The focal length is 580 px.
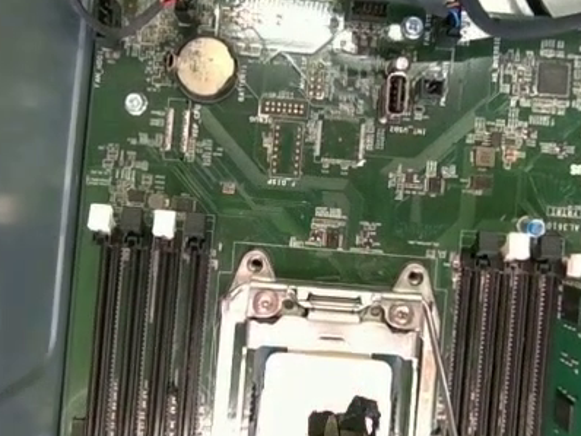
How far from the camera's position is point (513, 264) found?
192 millimetres

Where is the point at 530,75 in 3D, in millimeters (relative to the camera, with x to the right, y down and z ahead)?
(87, -52, 204)

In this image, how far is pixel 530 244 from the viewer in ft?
0.62

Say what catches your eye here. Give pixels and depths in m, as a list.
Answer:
- motherboard (422, 159): 0.205 m
- socket (327, 387): 0.197 m

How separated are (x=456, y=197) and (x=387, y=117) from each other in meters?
0.04

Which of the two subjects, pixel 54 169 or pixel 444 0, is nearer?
pixel 54 169

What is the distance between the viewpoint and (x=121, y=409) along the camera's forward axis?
0.664 feet

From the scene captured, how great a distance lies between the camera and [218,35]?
7.80 inches

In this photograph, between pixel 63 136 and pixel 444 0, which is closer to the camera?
pixel 63 136

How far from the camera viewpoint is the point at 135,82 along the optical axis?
204 millimetres

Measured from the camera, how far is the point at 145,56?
0.20m

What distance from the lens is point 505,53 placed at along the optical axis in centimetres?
20.4

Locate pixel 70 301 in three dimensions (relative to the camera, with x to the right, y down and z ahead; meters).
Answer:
(-0.076, 0.029, 0.204)

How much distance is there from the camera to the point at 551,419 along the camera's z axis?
19.6 cm

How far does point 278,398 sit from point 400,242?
0.224 feet

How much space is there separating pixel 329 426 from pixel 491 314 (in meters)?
0.08

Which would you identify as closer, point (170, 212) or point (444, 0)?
point (170, 212)

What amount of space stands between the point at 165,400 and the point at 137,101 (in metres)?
0.10
